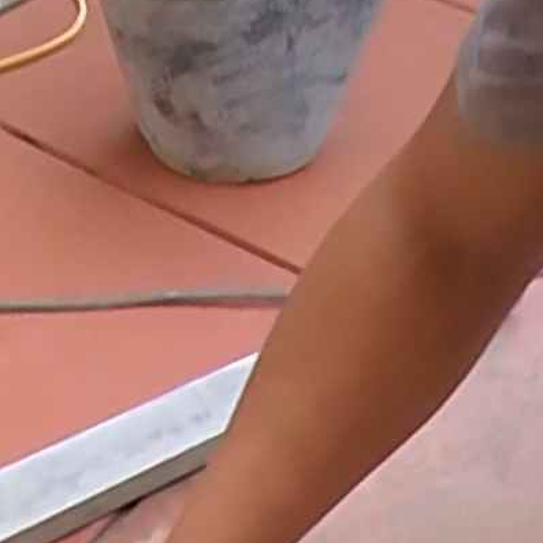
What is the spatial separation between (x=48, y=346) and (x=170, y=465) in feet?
0.580

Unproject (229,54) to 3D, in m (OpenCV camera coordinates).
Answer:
(-0.035, -0.175, 0.831)

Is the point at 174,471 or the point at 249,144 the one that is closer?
the point at 174,471

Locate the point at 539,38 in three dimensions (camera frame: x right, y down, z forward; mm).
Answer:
(82, -71, 322)

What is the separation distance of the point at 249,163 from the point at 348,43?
0.452 feet

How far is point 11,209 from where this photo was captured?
94.0cm

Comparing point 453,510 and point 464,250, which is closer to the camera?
point 464,250

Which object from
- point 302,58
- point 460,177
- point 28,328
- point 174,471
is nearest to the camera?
point 460,177

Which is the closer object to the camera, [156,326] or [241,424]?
[241,424]

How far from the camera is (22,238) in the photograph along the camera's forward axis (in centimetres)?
94.8

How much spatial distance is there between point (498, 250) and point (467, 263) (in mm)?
14

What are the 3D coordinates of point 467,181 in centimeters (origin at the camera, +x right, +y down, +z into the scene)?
(7.8, -3.6, 41.2)

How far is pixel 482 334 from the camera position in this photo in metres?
0.458

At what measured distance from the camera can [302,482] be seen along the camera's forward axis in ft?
1.484

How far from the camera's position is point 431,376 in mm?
456

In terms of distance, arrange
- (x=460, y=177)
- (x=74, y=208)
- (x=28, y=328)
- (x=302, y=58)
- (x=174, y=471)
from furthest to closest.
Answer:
(x=74, y=208), (x=302, y=58), (x=28, y=328), (x=174, y=471), (x=460, y=177)

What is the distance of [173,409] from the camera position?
68.5 centimetres

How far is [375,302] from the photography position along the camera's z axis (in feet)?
1.405

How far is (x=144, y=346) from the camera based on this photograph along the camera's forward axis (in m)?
0.812

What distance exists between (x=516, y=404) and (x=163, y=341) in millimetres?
278

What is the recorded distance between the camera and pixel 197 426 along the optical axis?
0.680 m

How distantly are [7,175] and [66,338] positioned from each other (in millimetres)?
228

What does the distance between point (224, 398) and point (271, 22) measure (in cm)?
31.7
